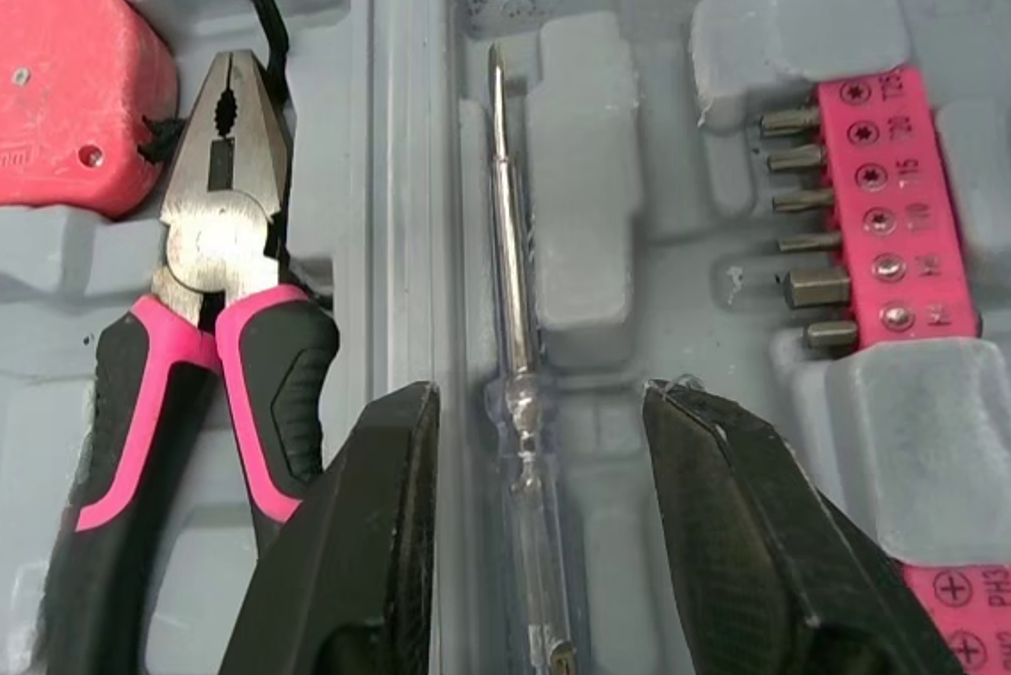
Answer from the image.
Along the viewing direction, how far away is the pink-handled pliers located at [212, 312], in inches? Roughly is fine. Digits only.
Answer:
5
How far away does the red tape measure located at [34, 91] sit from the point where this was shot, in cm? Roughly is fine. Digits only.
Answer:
15
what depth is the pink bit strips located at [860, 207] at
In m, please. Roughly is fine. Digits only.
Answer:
0.11
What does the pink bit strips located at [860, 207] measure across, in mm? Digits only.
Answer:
16
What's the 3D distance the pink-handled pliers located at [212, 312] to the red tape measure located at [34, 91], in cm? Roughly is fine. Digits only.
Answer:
7
